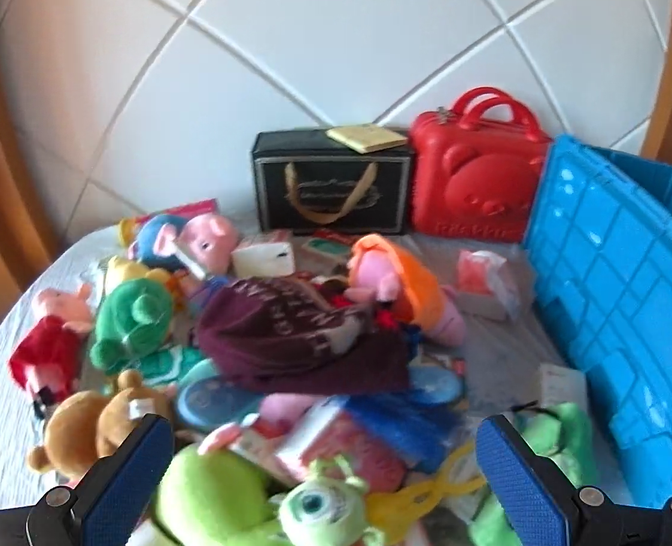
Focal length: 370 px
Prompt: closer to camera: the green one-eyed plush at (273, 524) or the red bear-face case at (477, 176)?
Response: the green one-eyed plush

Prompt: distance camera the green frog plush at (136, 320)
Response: 413 millimeters

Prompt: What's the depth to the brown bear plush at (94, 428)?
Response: 304 millimeters

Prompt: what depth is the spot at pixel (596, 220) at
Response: 352 millimeters

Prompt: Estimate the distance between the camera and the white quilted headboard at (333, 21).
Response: 556 millimeters

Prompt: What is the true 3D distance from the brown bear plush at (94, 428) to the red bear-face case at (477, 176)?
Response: 662 millimeters

